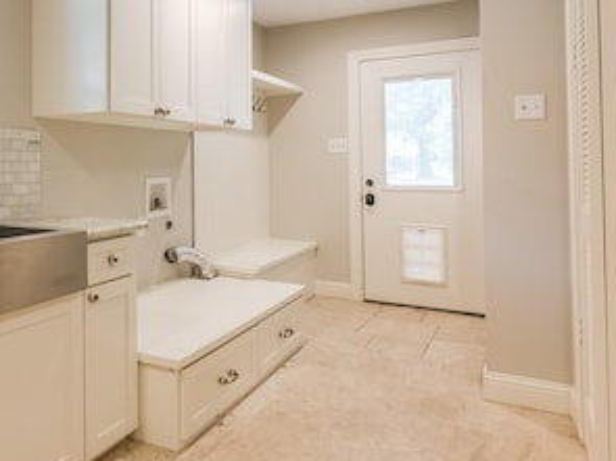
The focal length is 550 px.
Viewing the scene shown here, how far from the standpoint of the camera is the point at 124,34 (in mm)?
2281

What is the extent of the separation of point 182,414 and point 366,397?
1.07m

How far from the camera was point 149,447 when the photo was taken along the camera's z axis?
2255 mm

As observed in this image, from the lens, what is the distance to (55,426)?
5.83 feet

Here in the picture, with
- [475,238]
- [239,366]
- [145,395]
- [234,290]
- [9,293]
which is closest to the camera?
[9,293]

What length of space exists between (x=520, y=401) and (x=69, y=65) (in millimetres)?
2635

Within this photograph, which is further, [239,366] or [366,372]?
[366,372]

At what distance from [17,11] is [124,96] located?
63 centimetres

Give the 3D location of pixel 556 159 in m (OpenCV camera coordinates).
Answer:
(1.08, -0.35, 2.89)

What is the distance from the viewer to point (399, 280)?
16.0 ft

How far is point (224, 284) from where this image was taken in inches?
136

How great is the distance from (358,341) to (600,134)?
218cm

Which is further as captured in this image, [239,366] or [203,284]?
[203,284]

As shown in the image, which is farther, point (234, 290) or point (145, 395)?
point (234, 290)

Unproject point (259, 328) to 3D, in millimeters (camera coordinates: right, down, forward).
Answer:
(-279, 502, 2963)

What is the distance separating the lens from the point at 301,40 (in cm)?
494

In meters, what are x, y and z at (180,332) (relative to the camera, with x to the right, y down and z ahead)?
(-0.59, 0.46, 2.51)

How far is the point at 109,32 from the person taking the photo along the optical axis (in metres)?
2.18

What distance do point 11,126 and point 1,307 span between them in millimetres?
1057

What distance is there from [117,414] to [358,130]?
3.35m

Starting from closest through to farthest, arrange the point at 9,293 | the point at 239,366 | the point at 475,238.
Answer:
the point at 9,293 → the point at 239,366 → the point at 475,238

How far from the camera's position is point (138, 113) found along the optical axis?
244cm

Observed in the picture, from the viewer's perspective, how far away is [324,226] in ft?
16.5
